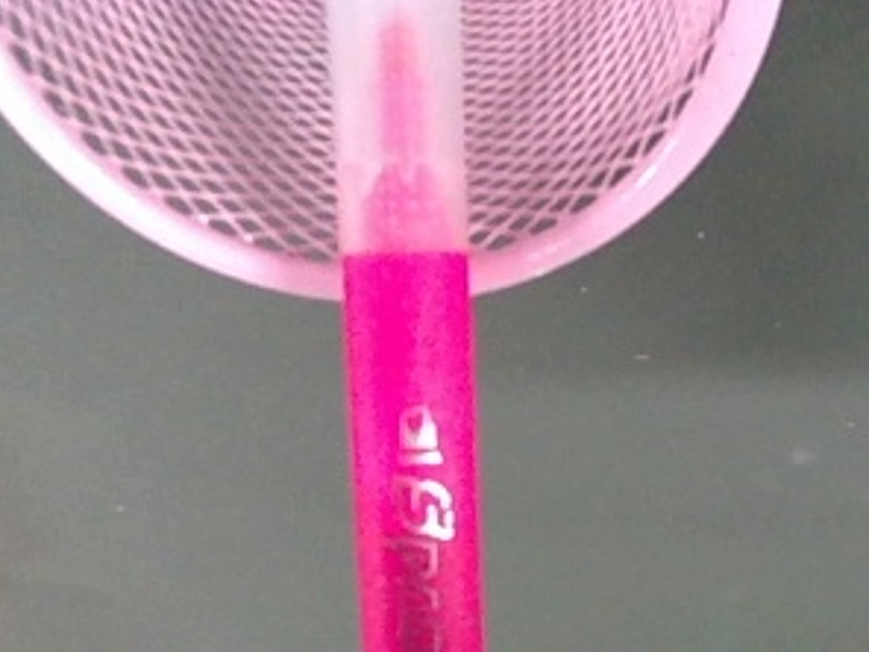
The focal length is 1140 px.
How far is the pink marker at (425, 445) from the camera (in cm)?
13.2
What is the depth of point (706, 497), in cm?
33.0
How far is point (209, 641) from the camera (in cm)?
39.4
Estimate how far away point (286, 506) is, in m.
0.336
